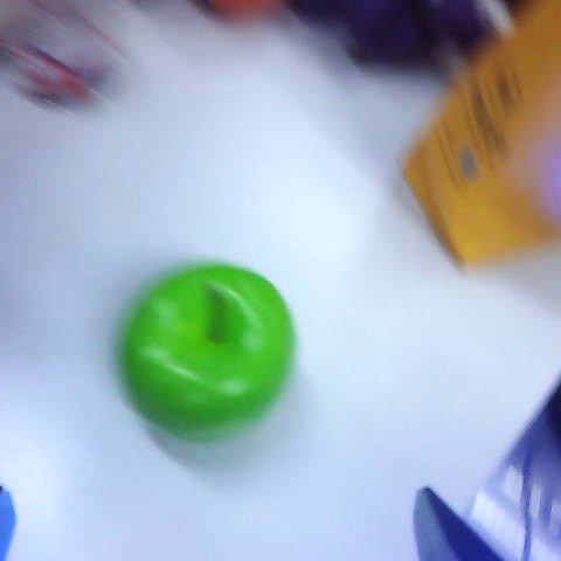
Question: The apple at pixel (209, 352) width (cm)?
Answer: 7.6 centimetres

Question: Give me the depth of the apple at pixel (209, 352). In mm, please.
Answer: 212 millimetres

